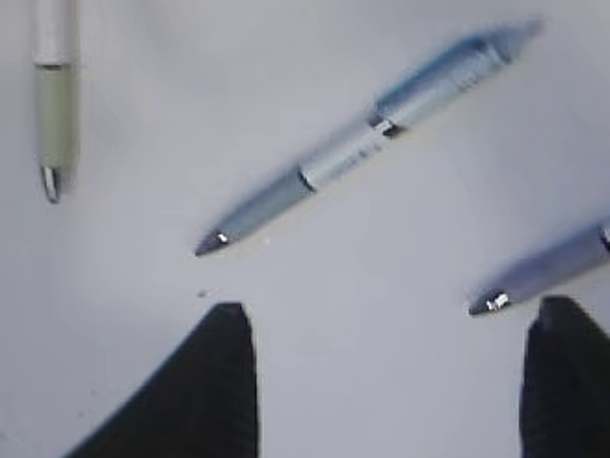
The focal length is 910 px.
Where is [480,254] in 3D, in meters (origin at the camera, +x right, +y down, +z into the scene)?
(0.063, 0.009, 0.324)

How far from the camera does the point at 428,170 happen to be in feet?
1.05

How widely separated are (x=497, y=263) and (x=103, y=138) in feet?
0.52

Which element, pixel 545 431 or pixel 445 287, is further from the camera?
pixel 445 287

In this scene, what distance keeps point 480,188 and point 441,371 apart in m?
0.07

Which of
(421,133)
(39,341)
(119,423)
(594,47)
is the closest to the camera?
(119,423)

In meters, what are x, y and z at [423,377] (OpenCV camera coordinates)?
(0.044, 0.055, 0.345)

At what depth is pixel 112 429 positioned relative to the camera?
3.58 inches

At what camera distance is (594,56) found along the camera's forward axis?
0.955ft

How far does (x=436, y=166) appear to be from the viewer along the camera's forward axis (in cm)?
32.0

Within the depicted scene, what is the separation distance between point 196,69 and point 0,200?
103mm

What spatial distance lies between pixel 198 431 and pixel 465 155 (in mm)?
237

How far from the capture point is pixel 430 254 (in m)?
0.33

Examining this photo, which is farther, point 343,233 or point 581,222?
point 343,233

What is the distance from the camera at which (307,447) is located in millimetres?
371

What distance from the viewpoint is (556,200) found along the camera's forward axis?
0.31 meters

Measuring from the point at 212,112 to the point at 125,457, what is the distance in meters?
0.26

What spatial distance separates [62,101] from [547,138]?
18.0 cm

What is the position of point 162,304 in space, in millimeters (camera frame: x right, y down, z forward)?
(-56, 29, 373)

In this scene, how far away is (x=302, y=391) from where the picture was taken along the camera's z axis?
36.4cm

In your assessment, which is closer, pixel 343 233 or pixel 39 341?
pixel 343 233

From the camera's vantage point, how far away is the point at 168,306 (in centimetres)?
37.2

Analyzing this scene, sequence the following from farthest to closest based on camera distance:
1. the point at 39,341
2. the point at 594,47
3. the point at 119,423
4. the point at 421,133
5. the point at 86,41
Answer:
the point at 39,341 > the point at 86,41 > the point at 421,133 > the point at 594,47 > the point at 119,423
